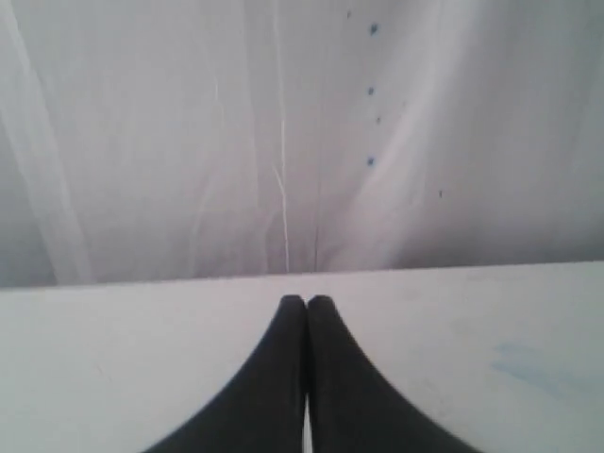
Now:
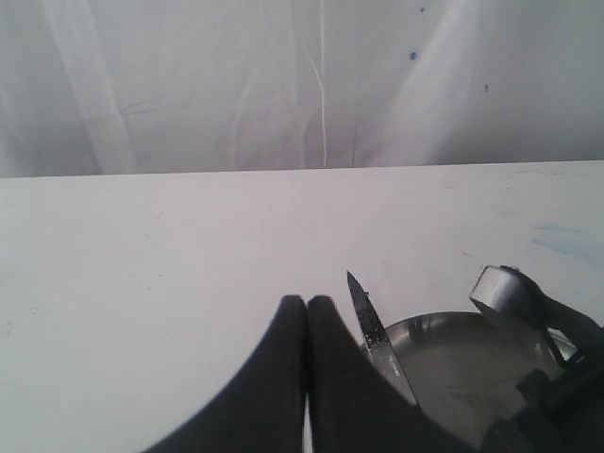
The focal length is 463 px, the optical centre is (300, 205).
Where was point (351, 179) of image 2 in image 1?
[313, 280]
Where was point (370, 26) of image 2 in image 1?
[329, 138]
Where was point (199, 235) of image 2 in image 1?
[152, 354]
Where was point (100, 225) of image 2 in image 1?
[46, 342]
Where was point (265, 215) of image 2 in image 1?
[223, 326]
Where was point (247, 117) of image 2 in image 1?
[208, 218]
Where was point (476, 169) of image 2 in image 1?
[435, 267]
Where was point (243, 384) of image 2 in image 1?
on the gripper
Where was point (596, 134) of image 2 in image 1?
[548, 234]
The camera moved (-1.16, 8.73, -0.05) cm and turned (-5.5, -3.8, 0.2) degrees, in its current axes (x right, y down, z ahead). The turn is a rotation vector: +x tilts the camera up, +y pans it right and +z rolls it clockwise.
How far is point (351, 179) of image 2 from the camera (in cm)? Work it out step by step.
In image 1: (313, 280)
Lens distortion: small
Without the rotation = (313, 280) rotated by (5.5, 3.8, -0.2) degrees = (344, 235)
Disparity in y = 235 - 179 = 56 px
Pixels from centre = 235 - 205 = 30 px
Depth = (focal length * move down - pixels from centre * move ahead) / disparity = (463 * 8.73 - 30 * (-0.05)) / 56 = (4041.99 - (-1.5)) / 56 = 4043.49 / 56 = 72.2 cm
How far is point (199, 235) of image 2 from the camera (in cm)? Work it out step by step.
In image 1: (152, 354)
Lens distortion: small
Without the rotation = (152, 354) rotated by (5.5, 3.8, -0.2) degrees = (189, 304)
Disparity in y = 304 - 235 = 69 px
Pixels from centre = 304 - 205 = 99 px
Depth = (focal length * move down - pixels from centre * move ahead) / disparity = (463 * 8.73 - 99 * (-0.05)) / 69 = (4041.99 - (-4.95)) / 69 = 4046.94 / 69 = 58.7 cm
